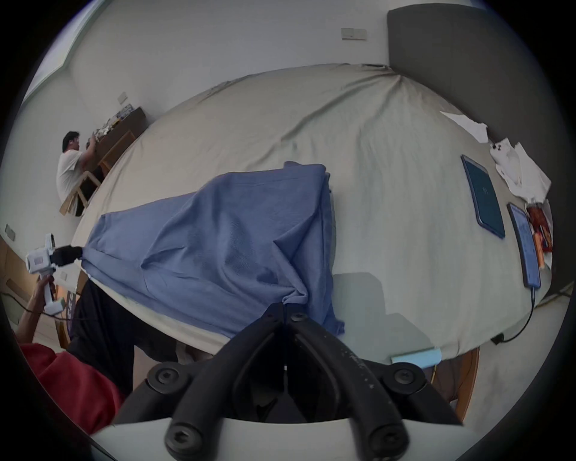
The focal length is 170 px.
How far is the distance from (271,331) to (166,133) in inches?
34.54

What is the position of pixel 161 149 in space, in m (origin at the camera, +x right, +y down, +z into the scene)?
(-0.448, -0.287, 0.449)

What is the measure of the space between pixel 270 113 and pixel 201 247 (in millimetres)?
378

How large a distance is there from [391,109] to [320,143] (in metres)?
0.256

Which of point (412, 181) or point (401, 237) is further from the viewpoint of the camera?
point (412, 181)

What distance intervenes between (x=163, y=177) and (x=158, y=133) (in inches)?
24.81

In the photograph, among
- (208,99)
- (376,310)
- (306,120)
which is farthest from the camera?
(208,99)

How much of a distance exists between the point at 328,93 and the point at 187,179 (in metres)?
0.454

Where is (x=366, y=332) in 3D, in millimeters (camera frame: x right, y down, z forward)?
(68, 89, 123)

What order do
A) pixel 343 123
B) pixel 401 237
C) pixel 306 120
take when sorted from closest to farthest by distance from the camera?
pixel 401 237 < pixel 343 123 < pixel 306 120

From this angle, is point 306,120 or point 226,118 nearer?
point 306,120

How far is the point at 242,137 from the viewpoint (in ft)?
1.062

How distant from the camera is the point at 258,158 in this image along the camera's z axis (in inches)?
10.52

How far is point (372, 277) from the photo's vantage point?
146mm

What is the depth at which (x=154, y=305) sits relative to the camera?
6.45 inches

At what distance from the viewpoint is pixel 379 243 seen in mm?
160

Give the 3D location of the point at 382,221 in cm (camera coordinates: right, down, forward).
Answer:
(10.4, -1.0, 17.1)

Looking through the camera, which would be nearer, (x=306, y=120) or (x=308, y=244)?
(x=308, y=244)

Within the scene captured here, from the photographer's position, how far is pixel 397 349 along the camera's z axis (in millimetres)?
106

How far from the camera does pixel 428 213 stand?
162 millimetres

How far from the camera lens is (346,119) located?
289 mm

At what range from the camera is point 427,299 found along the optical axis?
0.395 ft

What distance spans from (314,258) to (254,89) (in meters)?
0.807
